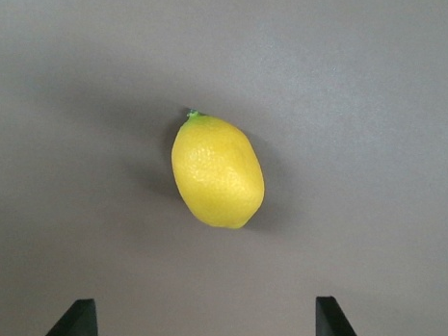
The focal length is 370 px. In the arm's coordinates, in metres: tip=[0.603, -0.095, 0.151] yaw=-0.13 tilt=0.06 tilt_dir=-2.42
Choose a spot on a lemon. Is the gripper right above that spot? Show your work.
Lemon: pixel (215, 165)
Going straight down, the gripper lands at: (220, 225)
Error right in the picture ≈ -0.003 m
Error up in the picture ≈ 0.046 m
Picture right, in the arm's axes = (cos(yaw), sin(yaw)) = (cos(-0.13), sin(-0.13)) = (0.992, -0.130)
Picture up, in the arm's axes = (-sin(yaw), cos(yaw)) = (0.130, 0.992)
Move = error right × picture right + error up × picture up = -0.003 × (0.992, -0.130) + 0.046 × (0.130, 0.992) = (0.003, 0.046) m
Target = tip + move = (0.603, -0.095) + (0.003, 0.046) = (0.606, -0.049) m
Distance to move = √(0.003² + 0.046²) = 0.046 m
Lined up (within 0.02 m)? 0.046 ≥ 0.02, so no
